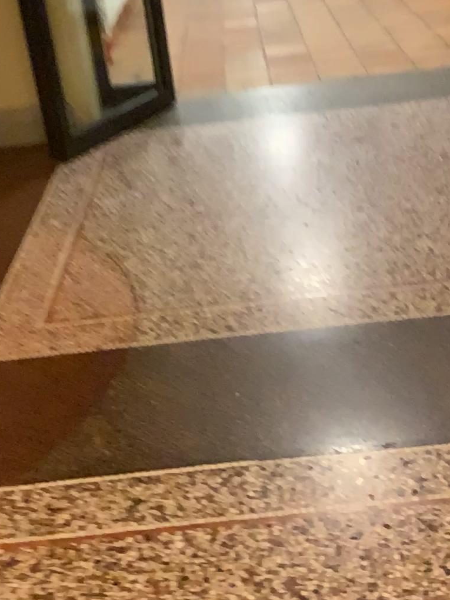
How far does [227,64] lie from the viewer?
492 cm

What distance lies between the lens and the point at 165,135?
411 centimetres

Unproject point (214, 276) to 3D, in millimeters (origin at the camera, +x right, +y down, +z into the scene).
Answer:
(-33, -74, 2869)

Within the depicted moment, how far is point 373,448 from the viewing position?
2.06m

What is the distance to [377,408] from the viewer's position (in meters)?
2.18

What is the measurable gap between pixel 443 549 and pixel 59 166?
8.60 feet

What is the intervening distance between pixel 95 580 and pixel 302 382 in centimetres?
74

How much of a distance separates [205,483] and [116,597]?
34 centimetres

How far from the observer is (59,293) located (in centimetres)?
287

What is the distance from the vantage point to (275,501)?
1947mm

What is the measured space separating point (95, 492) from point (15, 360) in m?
0.64

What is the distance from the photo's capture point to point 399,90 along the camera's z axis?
430 cm

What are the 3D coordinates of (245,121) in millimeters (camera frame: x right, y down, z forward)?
(90, -799, 4151)

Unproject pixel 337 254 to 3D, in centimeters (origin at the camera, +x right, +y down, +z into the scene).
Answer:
(35, -14, 291)

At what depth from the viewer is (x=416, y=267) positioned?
2.77 meters

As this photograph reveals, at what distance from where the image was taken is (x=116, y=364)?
2.47 meters
